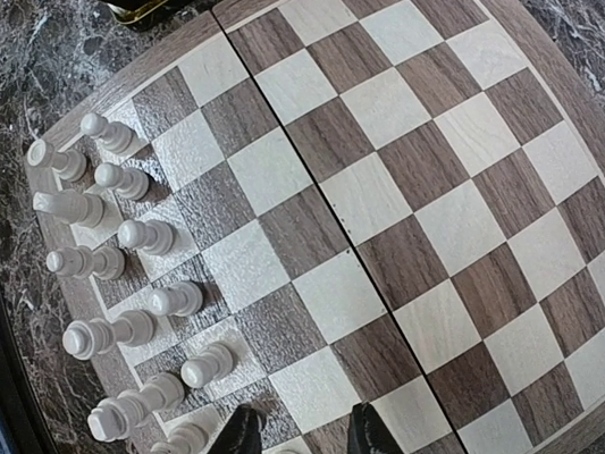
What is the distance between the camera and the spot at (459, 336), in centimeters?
14.7 centimeters.

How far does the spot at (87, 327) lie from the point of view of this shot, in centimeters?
12.7 centimeters.

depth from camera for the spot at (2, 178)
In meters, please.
0.224 meters.

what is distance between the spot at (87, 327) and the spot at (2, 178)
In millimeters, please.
185 millimeters.

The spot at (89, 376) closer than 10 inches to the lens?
Yes.

